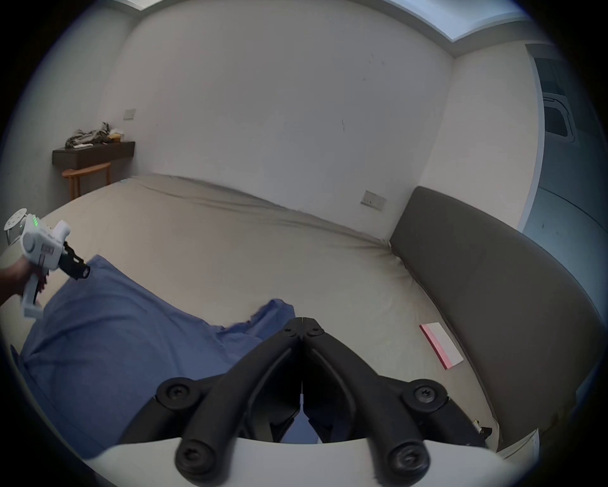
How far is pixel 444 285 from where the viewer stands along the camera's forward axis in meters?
0.680

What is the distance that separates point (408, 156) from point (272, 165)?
37.45 inches

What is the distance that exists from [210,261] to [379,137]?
47.37 inches

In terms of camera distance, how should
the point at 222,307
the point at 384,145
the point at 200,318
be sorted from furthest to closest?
the point at 384,145
the point at 222,307
the point at 200,318

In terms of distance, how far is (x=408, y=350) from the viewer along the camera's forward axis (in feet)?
1.416

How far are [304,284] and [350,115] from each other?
1.061 meters

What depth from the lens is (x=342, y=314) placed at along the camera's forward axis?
0.501m

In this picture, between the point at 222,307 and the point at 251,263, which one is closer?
the point at 222,307

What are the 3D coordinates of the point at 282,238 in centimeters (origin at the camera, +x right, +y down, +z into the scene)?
(-9.6, -2.5, 80.1)

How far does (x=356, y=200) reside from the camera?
119.6 centimetres

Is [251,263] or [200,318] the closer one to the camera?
[200,318]

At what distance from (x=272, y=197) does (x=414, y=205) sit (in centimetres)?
98.1

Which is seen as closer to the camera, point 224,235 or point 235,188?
point 224,235

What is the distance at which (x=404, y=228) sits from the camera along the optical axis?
1.131 meters

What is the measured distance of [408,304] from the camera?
65.1 centimetres

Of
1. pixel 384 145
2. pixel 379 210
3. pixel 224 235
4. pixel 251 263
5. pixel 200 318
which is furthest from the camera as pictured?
pixel 379 210

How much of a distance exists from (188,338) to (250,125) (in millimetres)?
1172

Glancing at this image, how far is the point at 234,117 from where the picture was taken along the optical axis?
3.044ft

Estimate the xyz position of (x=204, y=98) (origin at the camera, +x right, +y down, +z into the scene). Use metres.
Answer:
(-0.687, -0.995, 0.838)

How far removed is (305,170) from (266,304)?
0.931 meters

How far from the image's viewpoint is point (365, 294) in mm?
628

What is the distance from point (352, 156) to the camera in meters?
1.060

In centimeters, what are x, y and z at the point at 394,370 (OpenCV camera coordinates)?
(23.7, 33.4, 35.8)
